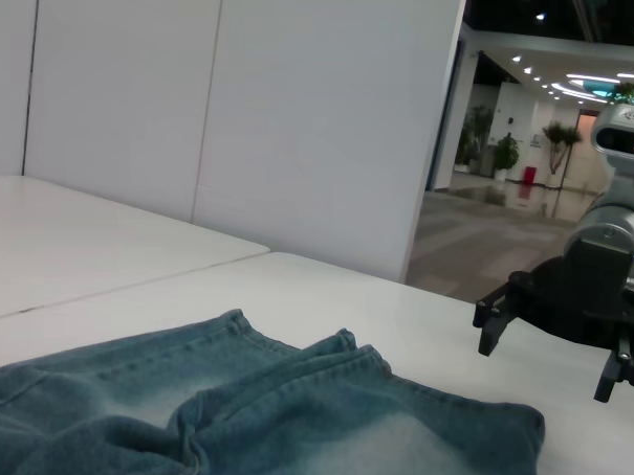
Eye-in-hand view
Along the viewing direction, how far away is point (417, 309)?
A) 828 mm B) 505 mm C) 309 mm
A) 828 mm
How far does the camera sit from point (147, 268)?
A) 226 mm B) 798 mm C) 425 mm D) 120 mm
B) 798 mm
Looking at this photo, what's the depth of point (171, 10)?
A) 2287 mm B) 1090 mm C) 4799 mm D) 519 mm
B) 1090 mm
